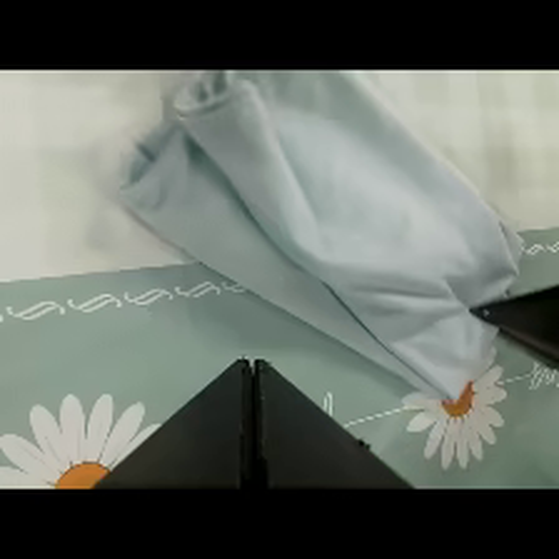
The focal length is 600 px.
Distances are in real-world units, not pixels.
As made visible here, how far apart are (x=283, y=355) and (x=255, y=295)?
47mm

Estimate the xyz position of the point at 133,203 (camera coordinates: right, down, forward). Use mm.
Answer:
(-81, -55, 382)

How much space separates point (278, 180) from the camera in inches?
15.93

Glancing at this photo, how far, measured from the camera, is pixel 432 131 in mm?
510

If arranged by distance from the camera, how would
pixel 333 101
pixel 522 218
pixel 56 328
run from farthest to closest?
1. pixel 522 218
2. pixel 333 101
3. pixel 56 328

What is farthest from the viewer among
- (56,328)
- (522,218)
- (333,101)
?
(522,218)

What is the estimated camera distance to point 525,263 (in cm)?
55.6

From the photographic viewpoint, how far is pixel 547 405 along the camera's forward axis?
0.554 meters

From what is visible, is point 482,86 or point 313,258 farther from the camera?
point 482,86

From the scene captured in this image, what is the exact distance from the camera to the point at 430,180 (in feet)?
1.568

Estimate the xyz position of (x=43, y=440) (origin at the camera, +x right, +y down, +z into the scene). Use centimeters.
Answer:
(-12.5, 8.7, 34.6)

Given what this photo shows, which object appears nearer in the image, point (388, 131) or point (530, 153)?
point (388, 131)

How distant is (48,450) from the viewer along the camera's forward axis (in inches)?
13.65

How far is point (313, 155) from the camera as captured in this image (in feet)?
1.409

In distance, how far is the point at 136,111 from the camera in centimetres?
38.7

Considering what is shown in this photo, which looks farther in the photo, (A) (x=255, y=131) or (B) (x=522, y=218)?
(B) (x=522, y=218)

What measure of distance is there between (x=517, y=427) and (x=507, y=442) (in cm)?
1.9

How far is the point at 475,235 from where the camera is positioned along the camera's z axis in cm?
49.7

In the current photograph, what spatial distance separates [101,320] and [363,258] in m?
0.190

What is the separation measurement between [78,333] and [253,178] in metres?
0.152

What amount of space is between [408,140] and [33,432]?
0.338m

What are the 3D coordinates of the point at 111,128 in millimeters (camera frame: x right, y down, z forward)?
(-94, -102, 378)

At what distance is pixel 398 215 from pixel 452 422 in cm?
18.0
